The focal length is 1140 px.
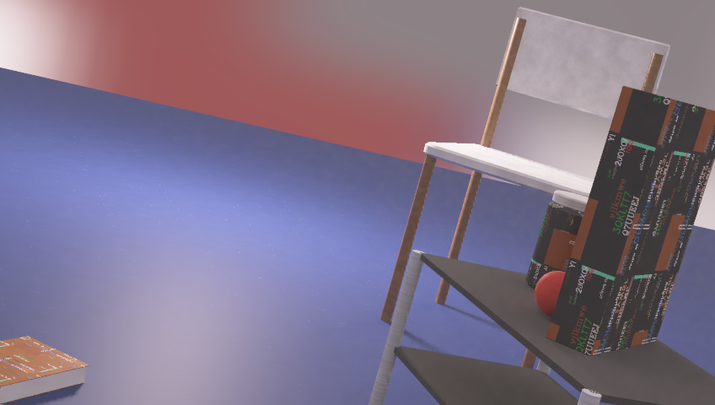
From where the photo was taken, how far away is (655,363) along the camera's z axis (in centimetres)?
131.8

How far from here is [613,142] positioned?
1254 millimetres

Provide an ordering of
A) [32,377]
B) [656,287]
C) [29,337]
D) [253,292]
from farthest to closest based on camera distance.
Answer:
[253,292], [29,337], [32,377], [656,287]

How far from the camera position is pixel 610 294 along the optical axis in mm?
1254

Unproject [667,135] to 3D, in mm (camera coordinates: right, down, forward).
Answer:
(337, -73, 1243)

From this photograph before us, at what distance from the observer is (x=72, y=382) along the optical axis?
190.8 cm

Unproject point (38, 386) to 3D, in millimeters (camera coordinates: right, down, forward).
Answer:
(-511, 294, 1832)

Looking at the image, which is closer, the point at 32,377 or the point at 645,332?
the point at 645,332

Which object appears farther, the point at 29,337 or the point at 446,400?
the point at 29,337

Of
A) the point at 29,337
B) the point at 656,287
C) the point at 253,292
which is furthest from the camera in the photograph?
the point at 253,292

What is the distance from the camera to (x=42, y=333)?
2119 mm

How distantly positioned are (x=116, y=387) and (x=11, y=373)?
20.6 cm

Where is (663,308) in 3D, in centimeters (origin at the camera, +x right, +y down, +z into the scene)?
(37.8, 13.1, 141.5)

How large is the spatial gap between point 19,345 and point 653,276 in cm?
110.4

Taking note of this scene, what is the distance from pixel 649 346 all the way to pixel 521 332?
20.7 centimetres

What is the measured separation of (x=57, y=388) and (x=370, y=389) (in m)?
0.681

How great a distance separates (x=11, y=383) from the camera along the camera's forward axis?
177.0 centimetres

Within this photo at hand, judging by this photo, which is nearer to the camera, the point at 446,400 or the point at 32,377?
the point at 446,400

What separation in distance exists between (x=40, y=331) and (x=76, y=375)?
9.95 inches

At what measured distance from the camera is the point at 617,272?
1251 millimetres

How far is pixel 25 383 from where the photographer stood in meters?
1.802

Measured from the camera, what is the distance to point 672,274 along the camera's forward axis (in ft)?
4.603

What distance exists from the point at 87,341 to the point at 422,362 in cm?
82.9
